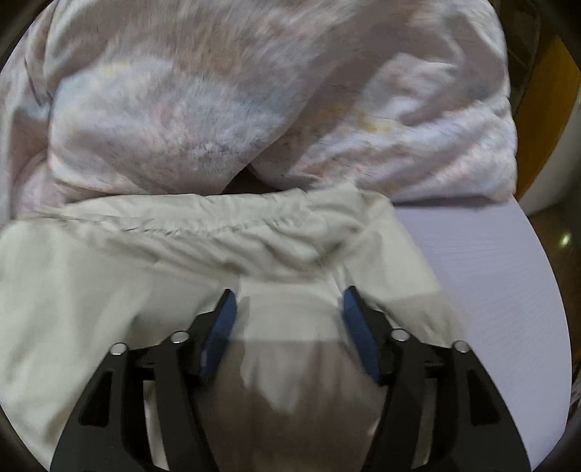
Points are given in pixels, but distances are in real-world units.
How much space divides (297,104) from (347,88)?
0.039m

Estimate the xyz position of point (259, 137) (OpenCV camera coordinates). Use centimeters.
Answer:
(-2.0, -6.5, 13.9)

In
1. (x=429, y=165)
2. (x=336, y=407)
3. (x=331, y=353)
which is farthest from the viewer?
(x=429, y=165)

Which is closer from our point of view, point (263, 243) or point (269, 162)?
point (263, 243)

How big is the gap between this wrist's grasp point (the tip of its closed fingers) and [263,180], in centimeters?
10.3

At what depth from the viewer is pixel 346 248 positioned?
0.128 meters

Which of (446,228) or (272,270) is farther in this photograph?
(446,228)

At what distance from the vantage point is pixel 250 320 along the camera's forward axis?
109mm

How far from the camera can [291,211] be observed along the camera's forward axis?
126mm

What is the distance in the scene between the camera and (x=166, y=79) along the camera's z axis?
0.330 feet

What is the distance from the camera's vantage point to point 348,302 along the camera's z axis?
0.101 m

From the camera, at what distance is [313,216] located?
122mm

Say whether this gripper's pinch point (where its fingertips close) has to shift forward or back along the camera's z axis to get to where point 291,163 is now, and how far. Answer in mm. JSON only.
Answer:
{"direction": "forward", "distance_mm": 36}

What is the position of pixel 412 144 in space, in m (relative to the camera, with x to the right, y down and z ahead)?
(0.090, -0.067, 0.137)

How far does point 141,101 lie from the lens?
105mm

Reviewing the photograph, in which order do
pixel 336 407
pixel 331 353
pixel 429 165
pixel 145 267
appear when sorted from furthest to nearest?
pixel 429 165, pixel 145 267, pixel 331 353, pixel 336 407

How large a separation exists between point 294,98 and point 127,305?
0.161 meters

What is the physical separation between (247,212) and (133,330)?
0.308 feet

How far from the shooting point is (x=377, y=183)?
0.167 metres

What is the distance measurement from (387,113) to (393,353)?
149 mm

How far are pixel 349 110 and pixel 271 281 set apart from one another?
12.7 centimetres

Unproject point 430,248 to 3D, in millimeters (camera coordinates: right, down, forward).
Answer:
(114, 11, 158)

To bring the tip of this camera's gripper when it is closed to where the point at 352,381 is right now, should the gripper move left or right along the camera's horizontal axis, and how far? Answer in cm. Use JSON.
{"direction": "right", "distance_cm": 2.8}

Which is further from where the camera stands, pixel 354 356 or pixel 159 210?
pixel 159 210

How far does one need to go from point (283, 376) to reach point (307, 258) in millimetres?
64

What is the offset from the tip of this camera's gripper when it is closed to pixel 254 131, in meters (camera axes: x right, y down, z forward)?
(-0.025, -0.104, 0.005)

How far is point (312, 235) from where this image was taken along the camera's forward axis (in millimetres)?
120
